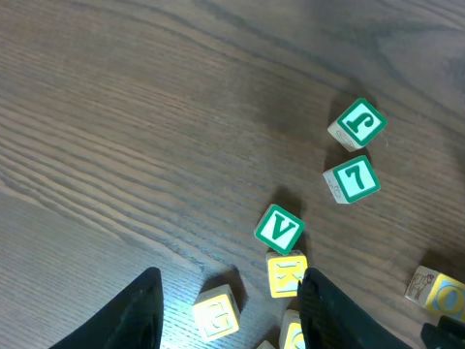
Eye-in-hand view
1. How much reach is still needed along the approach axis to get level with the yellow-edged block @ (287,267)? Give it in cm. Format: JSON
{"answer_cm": 11.7}
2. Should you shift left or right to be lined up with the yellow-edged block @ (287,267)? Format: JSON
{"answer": "right"}
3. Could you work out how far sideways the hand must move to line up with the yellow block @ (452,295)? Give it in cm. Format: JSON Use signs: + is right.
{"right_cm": 17.1}
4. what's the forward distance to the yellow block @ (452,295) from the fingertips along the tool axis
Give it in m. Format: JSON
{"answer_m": 0.101}
